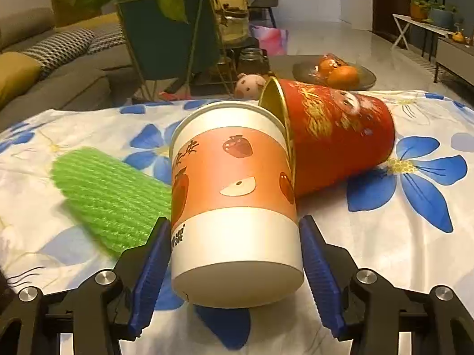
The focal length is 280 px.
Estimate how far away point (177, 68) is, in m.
0.452
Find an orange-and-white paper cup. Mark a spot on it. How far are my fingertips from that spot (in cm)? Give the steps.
Where the fingertips would meet: pixel (236, 234), depth ≈ 12.9 cm
Orange-and-white paper cup: pixel (236, 204), depth ≈ 9.8 cm
Forward = object depth - fingertip depth = 9.8 - 12.9 = -3.1 cm
Right of the fingertips ≈ 0.0 cm
Down from the fingertips ≈ -2.0 cm
Distance = √(forward² + right² + down²) = √((-3.1)² + 0.0² + (-2.0)²) = 3.7 cm
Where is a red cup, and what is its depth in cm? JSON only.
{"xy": [340, 137], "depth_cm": 14.8}
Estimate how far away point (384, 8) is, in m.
3.085
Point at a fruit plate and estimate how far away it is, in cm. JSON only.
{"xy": [335, 74], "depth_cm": 62.3}
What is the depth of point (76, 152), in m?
0.197
